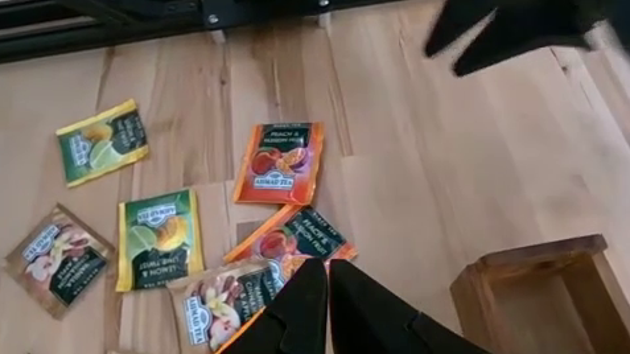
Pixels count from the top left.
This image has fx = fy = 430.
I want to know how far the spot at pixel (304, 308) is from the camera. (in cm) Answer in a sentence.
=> From the lens, the spot at pixel (304, 308) is about 7.4 centimeters away.
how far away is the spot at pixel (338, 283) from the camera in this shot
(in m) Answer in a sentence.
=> Along the camera's viewing axis, the spot at pixel (338, 283) is 0.088 meters out.
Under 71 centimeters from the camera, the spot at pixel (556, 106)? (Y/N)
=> Y
